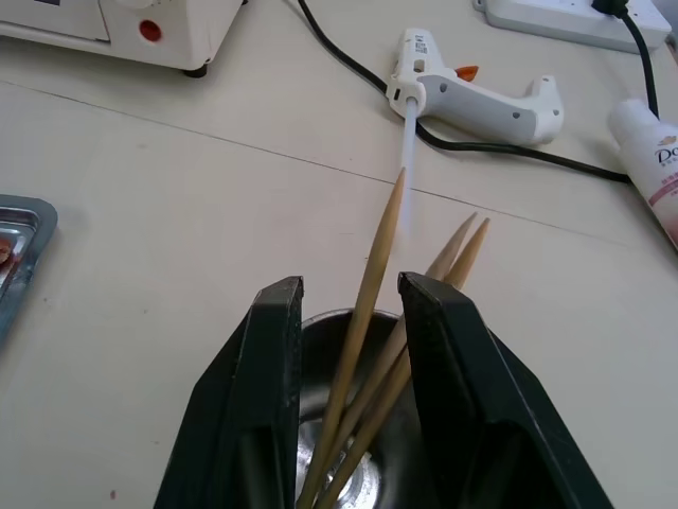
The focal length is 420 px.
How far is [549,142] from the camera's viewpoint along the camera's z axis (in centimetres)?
33.4

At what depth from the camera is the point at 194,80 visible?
332mm

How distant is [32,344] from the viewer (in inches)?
7.64

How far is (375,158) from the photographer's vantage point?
1.031 feet

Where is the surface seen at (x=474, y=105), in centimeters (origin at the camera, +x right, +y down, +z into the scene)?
(10.9, -11.3, 31.8)

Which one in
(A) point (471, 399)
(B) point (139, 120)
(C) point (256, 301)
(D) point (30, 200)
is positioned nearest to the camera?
(A) point (471, 399)

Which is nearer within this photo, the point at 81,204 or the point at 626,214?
the point at 81,204

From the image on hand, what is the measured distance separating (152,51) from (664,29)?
21.07 inches

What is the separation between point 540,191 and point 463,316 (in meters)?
0.293

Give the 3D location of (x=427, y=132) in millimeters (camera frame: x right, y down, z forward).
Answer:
(75, -95, 326)

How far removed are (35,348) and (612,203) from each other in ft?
1.295

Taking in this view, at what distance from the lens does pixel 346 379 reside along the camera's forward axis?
11.7cm

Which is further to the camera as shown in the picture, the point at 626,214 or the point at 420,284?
the point at 626,214

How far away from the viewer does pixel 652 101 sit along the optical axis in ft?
1.291

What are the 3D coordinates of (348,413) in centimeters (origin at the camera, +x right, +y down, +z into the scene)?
(0.5, 4.8, 12.6)

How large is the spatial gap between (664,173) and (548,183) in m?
0.083

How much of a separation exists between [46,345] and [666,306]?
366 mm

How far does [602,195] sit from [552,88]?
0.313 feet

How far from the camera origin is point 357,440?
0.128 metres

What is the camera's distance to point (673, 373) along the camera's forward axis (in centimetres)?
24.4

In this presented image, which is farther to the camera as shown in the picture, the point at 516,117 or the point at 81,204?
the point at 516,117

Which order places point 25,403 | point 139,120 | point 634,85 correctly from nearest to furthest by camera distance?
point 25,403, point 139,120, point 634,85

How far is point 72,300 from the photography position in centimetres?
21.0
